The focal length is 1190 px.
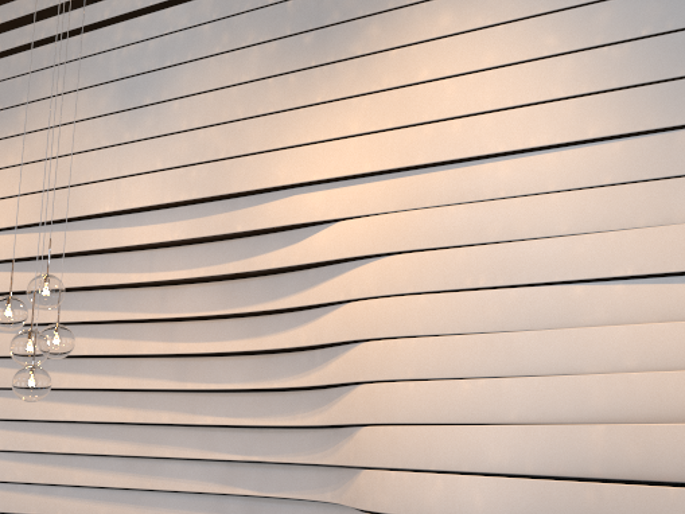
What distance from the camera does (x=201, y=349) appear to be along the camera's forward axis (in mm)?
6190

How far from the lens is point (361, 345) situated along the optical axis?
5106mm

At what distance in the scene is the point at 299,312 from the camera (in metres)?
5.61

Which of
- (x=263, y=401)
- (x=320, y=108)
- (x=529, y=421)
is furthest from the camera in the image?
(x=263, y=401)

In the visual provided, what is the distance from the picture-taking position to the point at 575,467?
372 cm

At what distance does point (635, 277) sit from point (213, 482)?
9.99ft

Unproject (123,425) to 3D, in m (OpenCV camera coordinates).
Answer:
(-1.21, 0.94, 6.70)

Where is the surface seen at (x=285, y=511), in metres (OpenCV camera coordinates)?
(-0.29, 1.33, 6.20)

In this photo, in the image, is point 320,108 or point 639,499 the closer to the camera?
point 639,499

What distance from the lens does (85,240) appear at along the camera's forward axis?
6.55 m

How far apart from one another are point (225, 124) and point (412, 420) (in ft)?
6.29

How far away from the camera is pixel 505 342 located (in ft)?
14.5

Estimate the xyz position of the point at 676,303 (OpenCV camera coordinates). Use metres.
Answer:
(1.16, 0.16, 4.03)

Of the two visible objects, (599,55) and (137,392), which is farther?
(137,392)

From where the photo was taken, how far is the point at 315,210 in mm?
5386

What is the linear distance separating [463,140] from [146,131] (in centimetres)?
208

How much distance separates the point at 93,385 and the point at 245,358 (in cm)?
110

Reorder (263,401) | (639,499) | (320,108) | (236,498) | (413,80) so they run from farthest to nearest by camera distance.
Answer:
(236,498), (263,401), (320,108), (413,80), (639,499)

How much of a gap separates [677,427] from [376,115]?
7.53 ft

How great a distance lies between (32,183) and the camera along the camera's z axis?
22.6ft

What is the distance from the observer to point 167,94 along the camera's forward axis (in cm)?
619

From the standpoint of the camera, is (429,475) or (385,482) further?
(385,482)

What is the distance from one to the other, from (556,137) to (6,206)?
3716 mm
